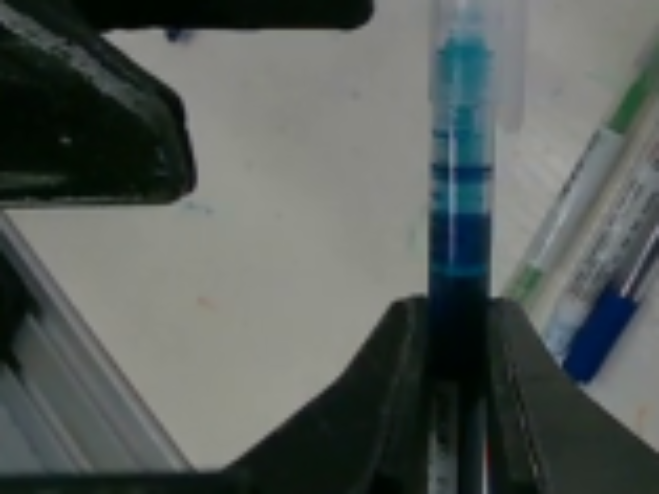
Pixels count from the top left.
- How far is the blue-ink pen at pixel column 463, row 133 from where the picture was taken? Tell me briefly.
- About 0.135 m.
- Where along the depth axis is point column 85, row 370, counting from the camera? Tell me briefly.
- 0.429 m or so.
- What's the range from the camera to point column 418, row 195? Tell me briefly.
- Estimated at 0.317 m.
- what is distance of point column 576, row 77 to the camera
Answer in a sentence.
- The depth is 0.278 m.
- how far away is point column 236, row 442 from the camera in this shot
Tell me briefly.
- Approximately 0.376 m.
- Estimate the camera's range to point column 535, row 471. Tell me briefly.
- Estimated at 0.080 m.
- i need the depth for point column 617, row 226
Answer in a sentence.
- It's about 0.262 m away.
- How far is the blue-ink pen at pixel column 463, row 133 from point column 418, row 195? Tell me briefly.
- Roughly 0.183 m.
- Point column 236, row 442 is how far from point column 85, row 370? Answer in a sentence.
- I'd say 0.090 m.
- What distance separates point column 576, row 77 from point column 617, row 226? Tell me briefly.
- roughly 0.049 m
